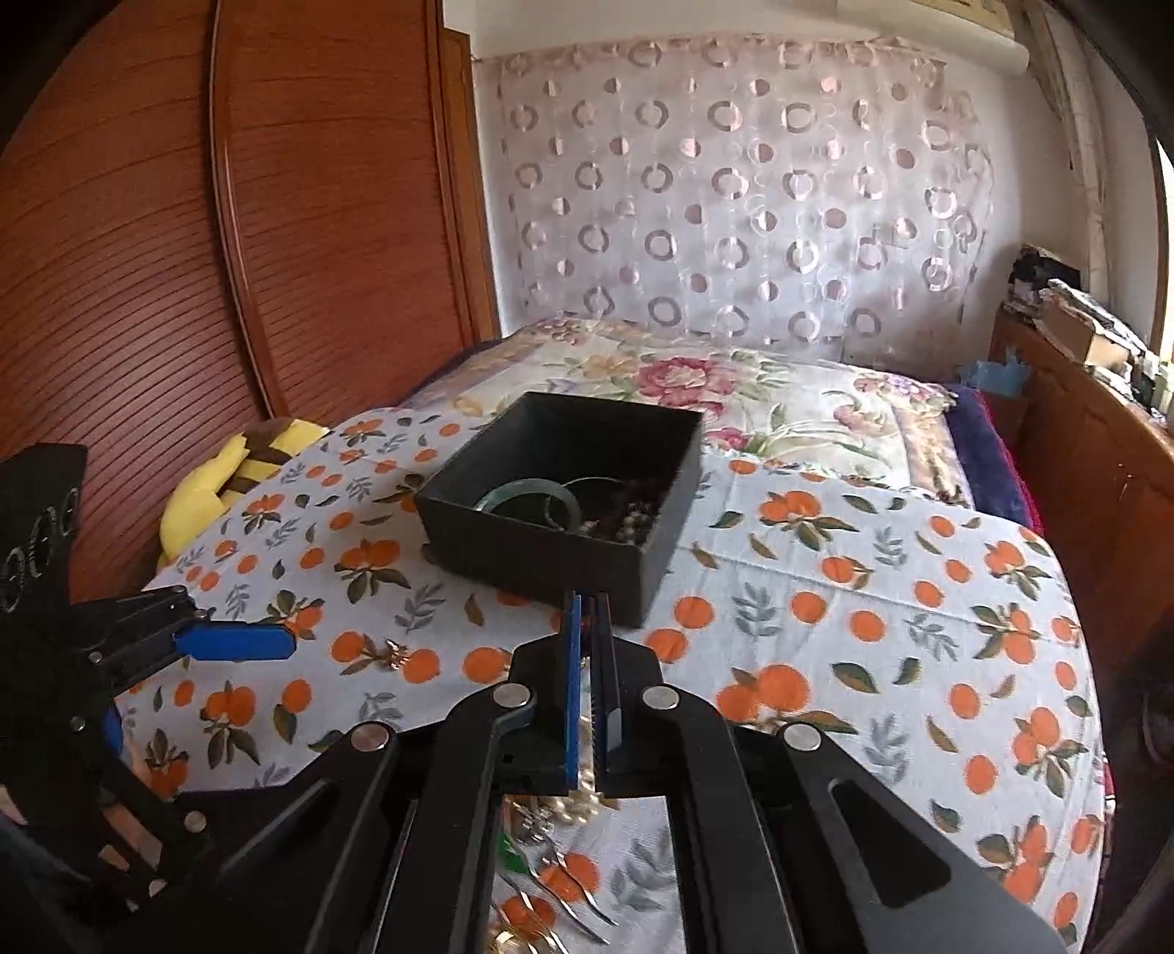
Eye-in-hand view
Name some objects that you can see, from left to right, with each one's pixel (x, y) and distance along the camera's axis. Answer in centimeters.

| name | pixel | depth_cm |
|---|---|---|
| yellow plush toy | [248, 459] | 53.4 |
| black box | [559, 438] | 31.9 |

